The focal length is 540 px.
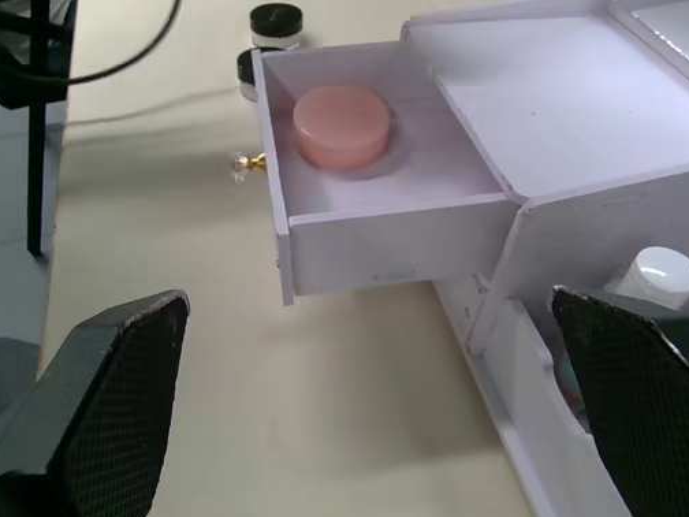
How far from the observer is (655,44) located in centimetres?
29.9

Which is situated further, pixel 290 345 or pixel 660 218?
pixel 290 345

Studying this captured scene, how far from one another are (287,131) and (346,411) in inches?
6.36

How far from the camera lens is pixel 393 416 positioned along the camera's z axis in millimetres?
286

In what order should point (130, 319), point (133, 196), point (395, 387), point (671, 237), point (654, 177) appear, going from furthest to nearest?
point (133, 196) > point (395, 387) > point (671, 237) > point (654, 177) > point (130, 319)

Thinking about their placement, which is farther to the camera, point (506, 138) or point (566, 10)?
point (566, 10)

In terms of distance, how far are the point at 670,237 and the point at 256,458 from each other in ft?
0.735

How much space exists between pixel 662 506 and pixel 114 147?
1.437ft

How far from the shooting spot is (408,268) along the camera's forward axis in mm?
247

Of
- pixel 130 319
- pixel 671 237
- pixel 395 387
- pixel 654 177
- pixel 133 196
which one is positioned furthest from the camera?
pixel 133 196

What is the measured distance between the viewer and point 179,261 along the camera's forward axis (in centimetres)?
35.0

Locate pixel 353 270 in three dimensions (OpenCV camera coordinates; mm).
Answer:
(4, 5, 240)

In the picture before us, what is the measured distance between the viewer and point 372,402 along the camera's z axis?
0.954 feet

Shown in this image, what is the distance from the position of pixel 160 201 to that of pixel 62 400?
13.59 inches

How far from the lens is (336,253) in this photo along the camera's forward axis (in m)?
0.229

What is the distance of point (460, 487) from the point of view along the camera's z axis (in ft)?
0.864

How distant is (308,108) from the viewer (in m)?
0.300

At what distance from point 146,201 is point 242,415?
0.184m

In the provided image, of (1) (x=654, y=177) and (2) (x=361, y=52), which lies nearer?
(1) (x=654, y=177)

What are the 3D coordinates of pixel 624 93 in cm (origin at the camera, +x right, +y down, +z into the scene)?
(13.9, -8.2, 27.1)

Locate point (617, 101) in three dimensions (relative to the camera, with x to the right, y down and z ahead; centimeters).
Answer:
(13.3, -7.6, 26.6)

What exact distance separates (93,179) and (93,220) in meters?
0.045

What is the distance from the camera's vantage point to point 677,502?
0.071m
